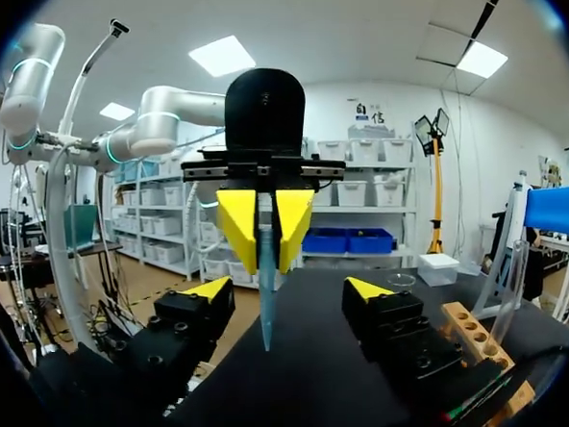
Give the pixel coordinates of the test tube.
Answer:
(264, 301)

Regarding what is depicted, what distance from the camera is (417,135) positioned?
1.77 metres

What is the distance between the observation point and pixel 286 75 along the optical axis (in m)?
0.14

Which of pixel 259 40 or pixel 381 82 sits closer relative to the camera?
pixel 259 40

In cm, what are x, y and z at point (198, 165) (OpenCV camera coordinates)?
(-7.1, -3.8, 15.3)

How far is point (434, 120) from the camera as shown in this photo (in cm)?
123.3

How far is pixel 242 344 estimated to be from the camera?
0.29 meters

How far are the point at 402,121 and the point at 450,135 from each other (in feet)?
2.32

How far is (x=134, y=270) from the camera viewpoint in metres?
2.35

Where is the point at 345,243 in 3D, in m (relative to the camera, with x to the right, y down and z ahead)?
(0.554, 0.278, 1.782)

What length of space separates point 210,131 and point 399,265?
3.17m

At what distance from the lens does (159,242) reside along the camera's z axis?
9.072 ft

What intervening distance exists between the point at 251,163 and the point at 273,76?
7.3 centimetres

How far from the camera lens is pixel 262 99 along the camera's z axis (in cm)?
14.3

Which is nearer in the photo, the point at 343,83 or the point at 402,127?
the point at 402,127

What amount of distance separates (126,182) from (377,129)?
3950mm

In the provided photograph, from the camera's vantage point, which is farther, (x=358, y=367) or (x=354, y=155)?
(x=354, y=155)

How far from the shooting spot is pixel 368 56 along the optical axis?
5.307 feet
